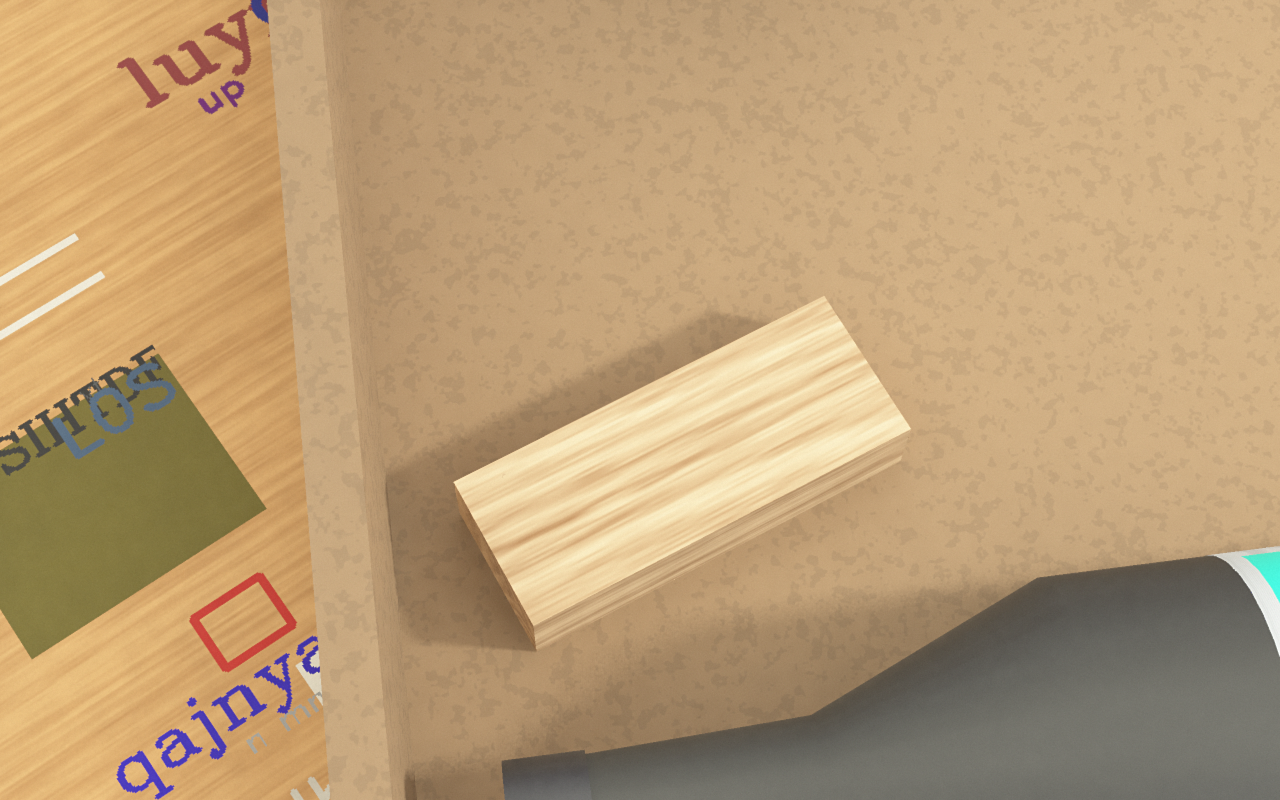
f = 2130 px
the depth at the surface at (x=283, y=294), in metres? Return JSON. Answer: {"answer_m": 0.526}
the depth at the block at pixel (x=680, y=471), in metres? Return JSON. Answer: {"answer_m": 0.484}
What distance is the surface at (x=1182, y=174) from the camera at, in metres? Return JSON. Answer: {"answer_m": 0.538}
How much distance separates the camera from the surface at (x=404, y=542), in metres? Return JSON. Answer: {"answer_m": 0.497}
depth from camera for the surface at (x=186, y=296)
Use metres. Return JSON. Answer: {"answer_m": 0.525}
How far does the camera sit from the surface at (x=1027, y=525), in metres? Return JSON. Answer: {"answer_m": 0.500}
